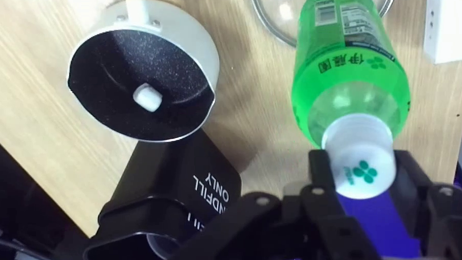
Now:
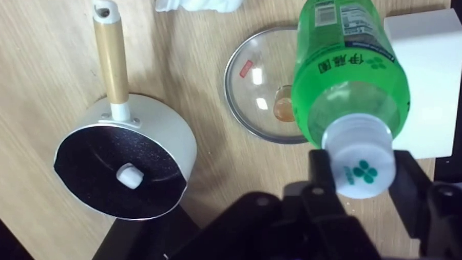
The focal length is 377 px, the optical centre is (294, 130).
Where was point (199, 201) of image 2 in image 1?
[222, 125]
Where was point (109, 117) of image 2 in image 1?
[125, 19]
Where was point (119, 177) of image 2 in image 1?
[136, 98]
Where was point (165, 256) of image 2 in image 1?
[195, 177]
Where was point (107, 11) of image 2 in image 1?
out of view
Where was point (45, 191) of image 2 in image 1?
[56, 121]
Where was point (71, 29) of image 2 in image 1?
out of view
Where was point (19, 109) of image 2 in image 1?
[19, 25]
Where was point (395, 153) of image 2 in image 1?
on the gripper
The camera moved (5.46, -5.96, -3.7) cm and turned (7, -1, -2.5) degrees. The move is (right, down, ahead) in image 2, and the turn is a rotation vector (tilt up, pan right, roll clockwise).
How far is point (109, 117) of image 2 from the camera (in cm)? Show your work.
Match in image 1: (125, 19)
Lens distortion: small
With the camera's turn undone = (125, 19) rotated by (-7, 1, 2.5) degrees = (141, 61)
Shift in y = 61 − 117 = -56 px
Pixels from centre = 61 − 130 = -69 px
Depth = (focal length × move down − pixels from centre × move ahead) ÷ shift = (377 × (-5.96) − (-69) × (-3.7)) ÷ (-56) = (-2246.92 − 255.3) ÷ (-56) = -2502.22 ÷ (-56) = 44.7 cm
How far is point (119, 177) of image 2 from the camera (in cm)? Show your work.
Match in image 1: (136, 98)
Lens distortion: small
With the camera's turn undone = (136, 98) rotated by (-7, 1, 2.5) degrees = (145, 138)
Shift in y = 138 − 177 = -39 px
Pixels from centre = 138 − 130 = 8 px
Depth = (focal length × move down − pixels from centre × move ahead) ÷ shift = (377 × (-5.96) − 8 × (-3.7)) ÷ (-39) = (-2246.92 − (-29.6)) ÷ (-39) = -2217.32 ÷ (-39) = 56.9 cm
